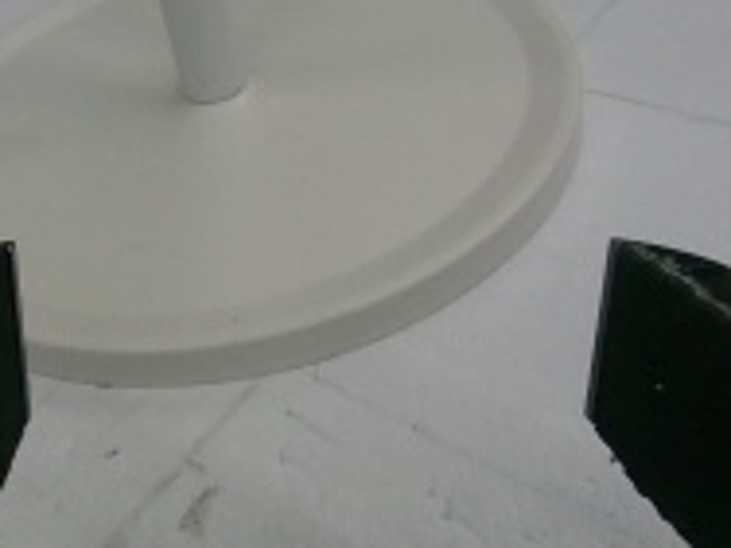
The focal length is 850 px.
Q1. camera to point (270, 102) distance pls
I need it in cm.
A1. 24.5 cm

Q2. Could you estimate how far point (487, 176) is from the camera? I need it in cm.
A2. 21.2 cm

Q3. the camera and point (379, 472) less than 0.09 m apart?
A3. nope

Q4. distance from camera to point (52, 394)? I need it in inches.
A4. 7.3 in

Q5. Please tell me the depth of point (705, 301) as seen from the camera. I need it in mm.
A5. 88 mm

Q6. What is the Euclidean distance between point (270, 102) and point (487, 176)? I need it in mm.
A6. 70 mm

